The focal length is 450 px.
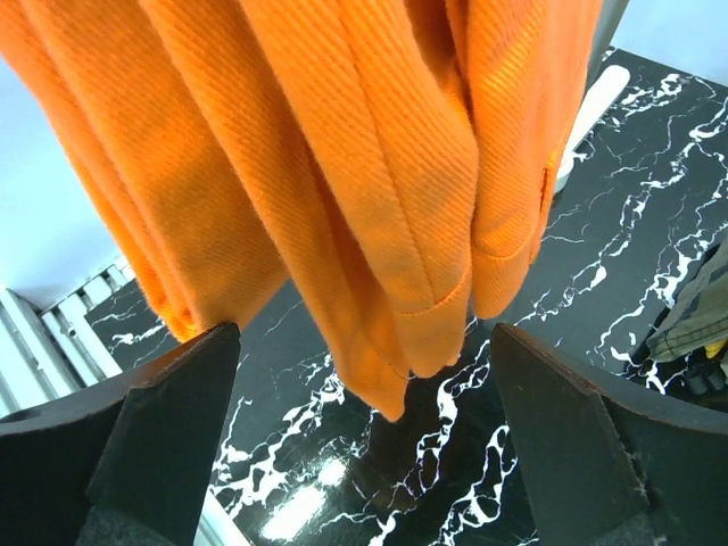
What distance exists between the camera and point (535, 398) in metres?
0.112

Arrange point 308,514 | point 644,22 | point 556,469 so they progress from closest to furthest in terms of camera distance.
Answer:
point 556,469
point 308,514
point 644,22

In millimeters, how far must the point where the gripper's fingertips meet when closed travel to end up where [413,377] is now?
238

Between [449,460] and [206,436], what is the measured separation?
10.24 inches

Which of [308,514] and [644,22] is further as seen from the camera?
[644,22]

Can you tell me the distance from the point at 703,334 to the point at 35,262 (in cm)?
60.9

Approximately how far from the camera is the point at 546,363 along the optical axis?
0.345 ft

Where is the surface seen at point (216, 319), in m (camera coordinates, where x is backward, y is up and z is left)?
(-0.142, -0.013, 0.049)

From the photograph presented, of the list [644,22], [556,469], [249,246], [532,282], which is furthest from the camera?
[644,22]

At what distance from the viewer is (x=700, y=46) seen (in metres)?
0.526

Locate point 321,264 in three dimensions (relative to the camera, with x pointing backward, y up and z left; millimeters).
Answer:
(-118, 4, 12)

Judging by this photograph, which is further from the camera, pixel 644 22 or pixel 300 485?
pixel 644 22

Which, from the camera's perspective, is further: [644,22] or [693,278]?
[644,22]

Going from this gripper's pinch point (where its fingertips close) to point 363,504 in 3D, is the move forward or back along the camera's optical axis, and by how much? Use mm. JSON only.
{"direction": "forward", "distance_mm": 178}

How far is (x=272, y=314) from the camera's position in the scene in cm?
42.1

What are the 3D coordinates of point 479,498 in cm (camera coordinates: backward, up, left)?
(-32.2, -16.1, -8.1)

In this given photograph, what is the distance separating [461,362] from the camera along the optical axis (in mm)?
379

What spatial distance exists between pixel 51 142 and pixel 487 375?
1.477 feet

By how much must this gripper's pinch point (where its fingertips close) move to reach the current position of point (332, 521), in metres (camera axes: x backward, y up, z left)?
(-0.174, -0.159, 0.024)

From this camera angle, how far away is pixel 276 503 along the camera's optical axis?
33.3cm

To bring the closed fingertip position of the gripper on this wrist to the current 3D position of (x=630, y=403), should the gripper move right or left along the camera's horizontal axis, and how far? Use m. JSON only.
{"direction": "right", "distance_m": 0.050}

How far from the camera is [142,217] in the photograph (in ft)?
0.372

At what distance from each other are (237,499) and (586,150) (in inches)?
19.35

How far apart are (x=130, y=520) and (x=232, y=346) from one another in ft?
0.217

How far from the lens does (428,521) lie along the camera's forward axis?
0.317 m

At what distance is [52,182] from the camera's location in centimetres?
43.5
